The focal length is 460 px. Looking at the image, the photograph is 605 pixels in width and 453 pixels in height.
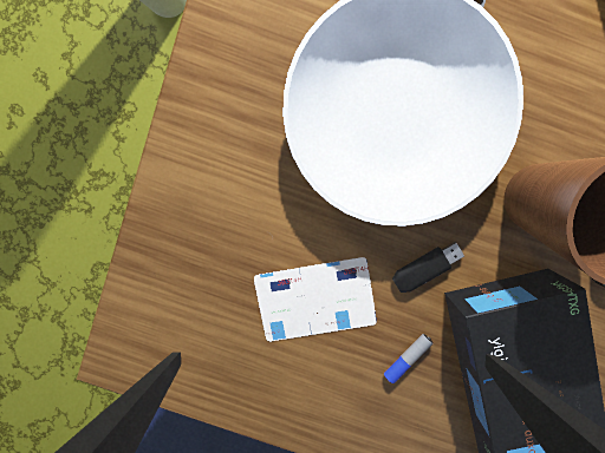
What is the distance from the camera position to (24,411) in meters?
1.16

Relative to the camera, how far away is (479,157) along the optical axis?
1.011 ft

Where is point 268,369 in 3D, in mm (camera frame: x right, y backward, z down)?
(-26, -363, 113)

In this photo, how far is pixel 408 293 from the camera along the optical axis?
34.9 centimetres

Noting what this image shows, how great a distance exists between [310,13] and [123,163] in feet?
2.72

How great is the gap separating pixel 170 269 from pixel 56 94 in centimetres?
85.8

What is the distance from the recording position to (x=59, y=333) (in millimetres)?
1117

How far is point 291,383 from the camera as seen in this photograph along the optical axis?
365 millimetres

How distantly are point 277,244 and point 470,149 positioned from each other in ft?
0.50

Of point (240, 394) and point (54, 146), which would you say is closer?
point (240, 394)

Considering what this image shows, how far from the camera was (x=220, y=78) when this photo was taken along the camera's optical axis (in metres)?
0.32

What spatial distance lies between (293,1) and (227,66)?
62mm

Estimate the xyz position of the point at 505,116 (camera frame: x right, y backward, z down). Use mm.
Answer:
(130, -297, -71)

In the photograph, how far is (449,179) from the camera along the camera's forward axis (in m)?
0.32

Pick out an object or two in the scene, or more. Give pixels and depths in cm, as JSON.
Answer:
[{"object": "card", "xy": [316, 299], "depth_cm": 35.1}, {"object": "plug", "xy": [427, 268], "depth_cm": 33.5}, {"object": "box", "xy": [531, 341], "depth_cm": 30.2}, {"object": "cup", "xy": [554, 205], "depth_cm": 24.9}, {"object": "battery", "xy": [408, 358], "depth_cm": 34.8}, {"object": "bowl", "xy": [403, 106], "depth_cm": 32.0}]

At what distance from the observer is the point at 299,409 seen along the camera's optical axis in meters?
0.37

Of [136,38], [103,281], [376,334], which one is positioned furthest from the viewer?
[103,281]

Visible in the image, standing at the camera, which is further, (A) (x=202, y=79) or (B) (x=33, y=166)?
(B) (x=33, y=166)
